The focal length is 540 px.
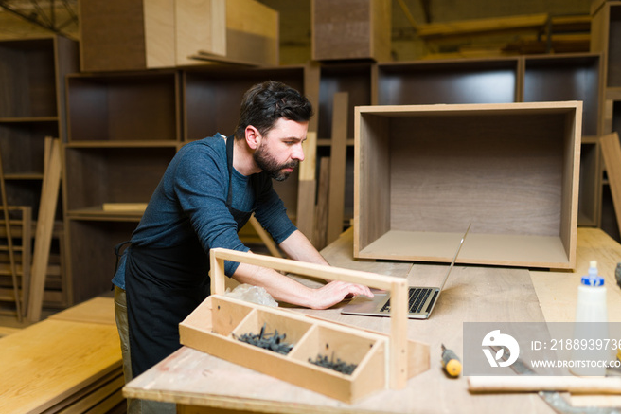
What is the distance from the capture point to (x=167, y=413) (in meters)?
1.71

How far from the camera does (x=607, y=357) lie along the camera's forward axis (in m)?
0.96

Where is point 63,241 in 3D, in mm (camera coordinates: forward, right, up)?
(4122, -1872, -259)

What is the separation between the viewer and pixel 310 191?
11.2ft

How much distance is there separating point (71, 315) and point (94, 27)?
202cm

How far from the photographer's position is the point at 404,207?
2.26 m

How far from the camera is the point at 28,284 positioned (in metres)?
4.09

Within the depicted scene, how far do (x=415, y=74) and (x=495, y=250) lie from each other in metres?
2.16

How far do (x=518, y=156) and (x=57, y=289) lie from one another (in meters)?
3.60

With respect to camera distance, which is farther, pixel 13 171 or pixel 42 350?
pixel 13 171

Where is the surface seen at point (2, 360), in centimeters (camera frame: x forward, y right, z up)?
(213, -121, -60)

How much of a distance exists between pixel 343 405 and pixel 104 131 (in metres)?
4.02

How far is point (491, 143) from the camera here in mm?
2115

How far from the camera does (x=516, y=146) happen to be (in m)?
2.09

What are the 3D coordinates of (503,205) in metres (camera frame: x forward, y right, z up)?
(2.13, 0.76, 0.01)

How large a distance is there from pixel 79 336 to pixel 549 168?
2.11 meters

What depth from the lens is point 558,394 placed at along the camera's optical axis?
858mm

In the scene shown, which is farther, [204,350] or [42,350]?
[42,350]

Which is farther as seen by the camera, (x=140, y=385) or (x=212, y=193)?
(x=212, y=193)

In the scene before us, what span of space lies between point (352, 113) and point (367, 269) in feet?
7.75

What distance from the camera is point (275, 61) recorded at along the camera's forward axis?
4169 mm

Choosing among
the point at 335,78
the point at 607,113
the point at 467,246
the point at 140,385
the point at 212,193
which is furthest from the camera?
the point at 335,78

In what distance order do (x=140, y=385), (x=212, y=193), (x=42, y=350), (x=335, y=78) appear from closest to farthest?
(x=140, y=385), (x=212, y=193), (x=42, y=350), (x=335, y=78)
